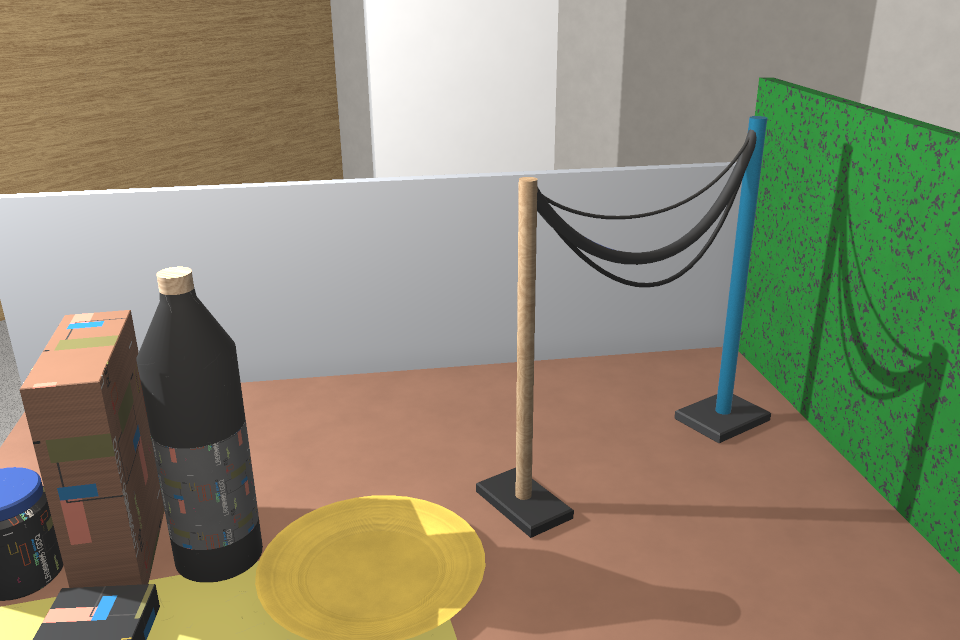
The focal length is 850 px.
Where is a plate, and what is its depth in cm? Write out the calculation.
Location: (370, 569)
Opposite edges: (257, 567), (484, 567)
Size in pixels = 484 - 257 = 227 px
Real size ~ 22.4 cm
Distance = focal length * real size / size in pixels = 850 * 22.4 / 227 = 83.9 cm
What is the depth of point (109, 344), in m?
0.798
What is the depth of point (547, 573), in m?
0.857
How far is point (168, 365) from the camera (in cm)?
75.5
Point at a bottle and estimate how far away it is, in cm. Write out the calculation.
Location: (199, 435)
Opposite edges: (150, 430), (244, 417)
Size in pixels = sqrt((244 - 150)**2 + (430 - 417)**2) = 95 px
Real size ~ 8.4 cm
Distance = focal length * real size / size in pixels = 850 * 8.4 / 95 = 75.2 cm
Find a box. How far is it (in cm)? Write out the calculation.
Location: (96, 450)
Opposite edges: (70, 315), (114, 585)
Size in pixels = sqrt((114 - 70)**2 + (585 - 315)**2) = 274 px
Real size ~ 26.5 cm
Distance = focal length * real size / size in pixels = 850 * 26.5 / 274 = 82.2 cm
